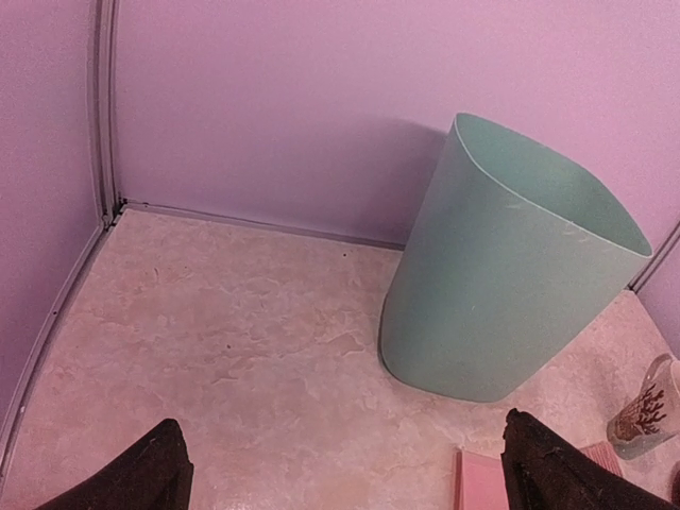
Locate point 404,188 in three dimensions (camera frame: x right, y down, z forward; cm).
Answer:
(9.7, -10.2, 56.3)

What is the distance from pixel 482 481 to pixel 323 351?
0.23 m

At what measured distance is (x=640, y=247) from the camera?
0.904ft

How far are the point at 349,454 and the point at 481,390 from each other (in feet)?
0.54

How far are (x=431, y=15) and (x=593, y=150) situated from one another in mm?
369

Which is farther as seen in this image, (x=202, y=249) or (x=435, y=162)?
(x=435, y=162)

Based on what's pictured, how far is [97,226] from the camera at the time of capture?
50.3 centimetres

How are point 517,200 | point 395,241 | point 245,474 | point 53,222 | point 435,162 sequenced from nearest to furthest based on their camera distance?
point 517,200, point 245,474, point 53,222, point 435,162, point 395,241

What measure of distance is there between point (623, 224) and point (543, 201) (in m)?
0.12

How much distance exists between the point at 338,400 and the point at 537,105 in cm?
48.6

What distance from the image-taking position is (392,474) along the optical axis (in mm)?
321

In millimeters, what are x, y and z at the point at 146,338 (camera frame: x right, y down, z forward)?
(-211, 89, 363)

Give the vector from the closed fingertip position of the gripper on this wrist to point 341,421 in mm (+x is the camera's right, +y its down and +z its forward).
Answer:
(-1, 117, 261)

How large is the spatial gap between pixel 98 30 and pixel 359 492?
1.924 ft

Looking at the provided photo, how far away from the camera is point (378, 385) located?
40.0cm

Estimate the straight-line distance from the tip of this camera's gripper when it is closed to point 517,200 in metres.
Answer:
0.20

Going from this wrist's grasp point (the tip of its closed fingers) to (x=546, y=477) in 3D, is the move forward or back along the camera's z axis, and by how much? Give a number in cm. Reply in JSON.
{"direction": "back", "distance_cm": 2.6}

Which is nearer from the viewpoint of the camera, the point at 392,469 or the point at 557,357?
the point at 392,469

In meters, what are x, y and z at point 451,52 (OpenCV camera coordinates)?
(0.143, -0.264, 0.425)

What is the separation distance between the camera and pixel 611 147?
525mm

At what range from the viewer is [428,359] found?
0.36 metres

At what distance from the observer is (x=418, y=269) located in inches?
14.02

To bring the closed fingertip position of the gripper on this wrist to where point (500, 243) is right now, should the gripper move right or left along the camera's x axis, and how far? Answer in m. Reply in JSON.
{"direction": "right", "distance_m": 0.116}

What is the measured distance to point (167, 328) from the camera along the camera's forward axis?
0.38m

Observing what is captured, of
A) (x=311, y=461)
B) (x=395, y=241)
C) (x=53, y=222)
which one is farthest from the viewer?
(x=395, y=241)

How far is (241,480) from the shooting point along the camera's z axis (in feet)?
0.93
